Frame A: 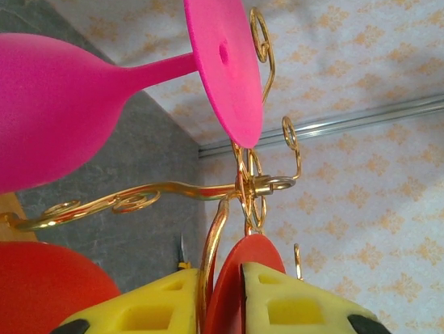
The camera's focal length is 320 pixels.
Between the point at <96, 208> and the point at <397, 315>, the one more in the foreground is the point at <96, 208>.
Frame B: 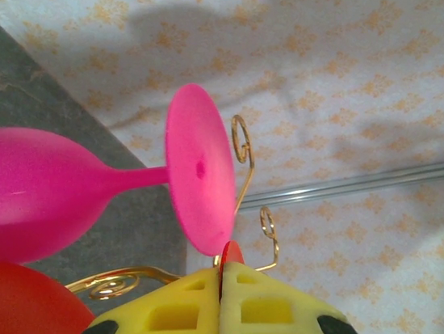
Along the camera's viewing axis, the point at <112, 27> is 47cm out.
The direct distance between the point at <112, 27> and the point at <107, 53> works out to 5cm.
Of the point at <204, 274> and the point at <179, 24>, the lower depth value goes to the point at <204, 274>.
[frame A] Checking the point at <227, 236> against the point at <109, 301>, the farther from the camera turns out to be the point at <227, 236>.
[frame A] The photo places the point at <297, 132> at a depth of 88cm.
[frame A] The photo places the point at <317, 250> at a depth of 77cm.
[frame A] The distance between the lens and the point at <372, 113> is 81cm.
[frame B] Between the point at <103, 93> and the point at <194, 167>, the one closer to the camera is the point at <194, 167>.
